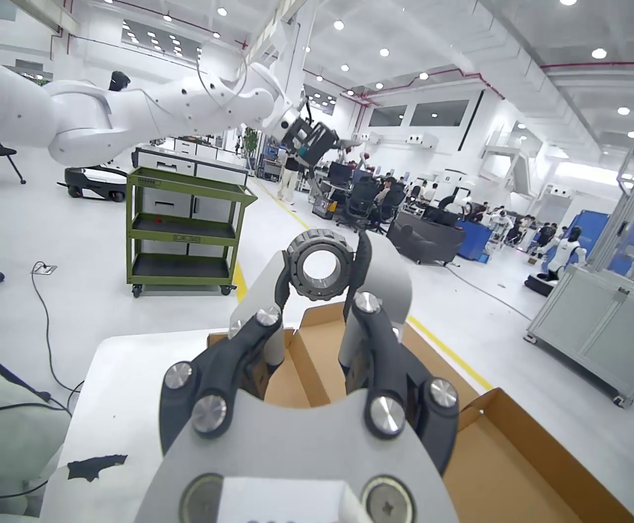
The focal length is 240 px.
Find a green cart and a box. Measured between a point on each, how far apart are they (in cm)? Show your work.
Green cart: pixel (196, 251), depth ≈ 188.4 cm
Box: pixel (509, 471), depth ≈ 28.5 cm
Gap in the image plane ≈ 120.4 cm
Depth gap = 188.4 − 28.5 = 159.9 cm
Distance = √(gap in the image plane² + depth gap²) = √(120.4² + 159.9²) = 200.2 cm
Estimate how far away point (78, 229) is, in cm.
207.3
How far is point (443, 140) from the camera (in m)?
5.910
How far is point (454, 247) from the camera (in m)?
3.587
